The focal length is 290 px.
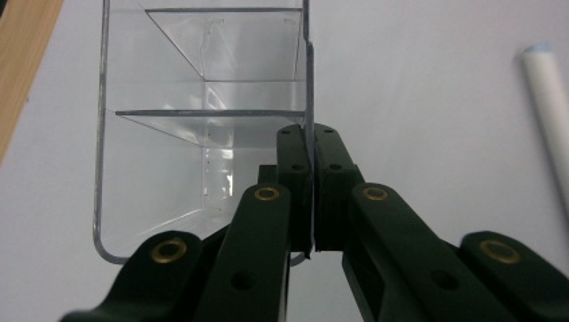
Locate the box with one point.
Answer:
[201,121]

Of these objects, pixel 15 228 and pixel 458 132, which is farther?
pixel 15 228

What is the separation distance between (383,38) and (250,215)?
16.8 cm

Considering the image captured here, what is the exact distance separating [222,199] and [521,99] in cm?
19.0

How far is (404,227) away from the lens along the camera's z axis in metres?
0.065

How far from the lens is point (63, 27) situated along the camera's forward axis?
0.260 m

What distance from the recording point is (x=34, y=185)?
0.816 ft

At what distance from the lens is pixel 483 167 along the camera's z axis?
167 mm

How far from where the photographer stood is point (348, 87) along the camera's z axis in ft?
0.625

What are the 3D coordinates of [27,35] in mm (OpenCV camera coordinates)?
(-248, -121, 280)

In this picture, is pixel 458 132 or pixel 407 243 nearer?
pixel 407 243

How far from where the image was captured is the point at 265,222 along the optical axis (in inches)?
2.64

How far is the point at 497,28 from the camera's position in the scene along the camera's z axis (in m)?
0.173

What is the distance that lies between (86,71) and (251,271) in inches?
10.65

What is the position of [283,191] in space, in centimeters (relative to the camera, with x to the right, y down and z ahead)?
(0.0, 0.8, 7.8)

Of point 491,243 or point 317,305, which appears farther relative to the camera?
point 317,305

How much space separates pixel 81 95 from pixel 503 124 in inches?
12.28

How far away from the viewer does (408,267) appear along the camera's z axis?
54mm
